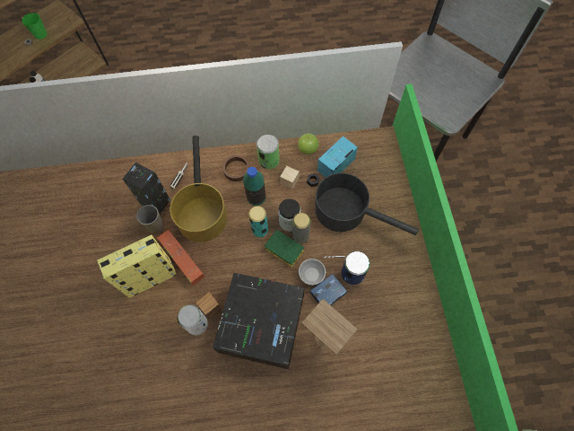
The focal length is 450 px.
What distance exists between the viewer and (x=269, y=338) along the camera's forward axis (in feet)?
4.067

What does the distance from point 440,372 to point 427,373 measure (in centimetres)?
3.9

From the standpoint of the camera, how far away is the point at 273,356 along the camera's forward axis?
1220 millimetres

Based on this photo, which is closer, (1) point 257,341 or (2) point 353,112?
(1) point 257,341

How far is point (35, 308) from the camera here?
1.383m

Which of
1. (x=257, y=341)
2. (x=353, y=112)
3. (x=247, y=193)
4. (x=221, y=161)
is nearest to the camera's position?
(x=257, y=341)

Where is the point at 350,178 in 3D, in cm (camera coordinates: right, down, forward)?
(20.6, -12.1, 147.1)

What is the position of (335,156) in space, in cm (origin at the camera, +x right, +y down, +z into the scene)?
(16.2, -19.6, 150.2)

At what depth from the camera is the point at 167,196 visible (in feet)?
4.914

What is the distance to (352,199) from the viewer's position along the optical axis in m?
1.518

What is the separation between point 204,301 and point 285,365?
30.8cm

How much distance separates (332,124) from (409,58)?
53.1cm

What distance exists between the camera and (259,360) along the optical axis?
4.106ft

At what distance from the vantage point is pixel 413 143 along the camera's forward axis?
4.754 feet

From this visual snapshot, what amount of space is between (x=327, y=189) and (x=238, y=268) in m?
0.402

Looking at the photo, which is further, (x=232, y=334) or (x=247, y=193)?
(x=247, y=193)

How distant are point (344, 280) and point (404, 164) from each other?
18.76 inches

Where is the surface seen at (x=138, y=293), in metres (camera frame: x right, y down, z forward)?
(-0.462, 0.241, 1.395)

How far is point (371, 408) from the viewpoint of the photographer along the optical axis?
125.4 centimetres

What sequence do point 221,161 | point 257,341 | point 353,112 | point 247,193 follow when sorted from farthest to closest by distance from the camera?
point 353,112 > point 221,161 > point 247,193 > point 257,341

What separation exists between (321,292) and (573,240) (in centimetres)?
149.6

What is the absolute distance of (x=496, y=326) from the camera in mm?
1998
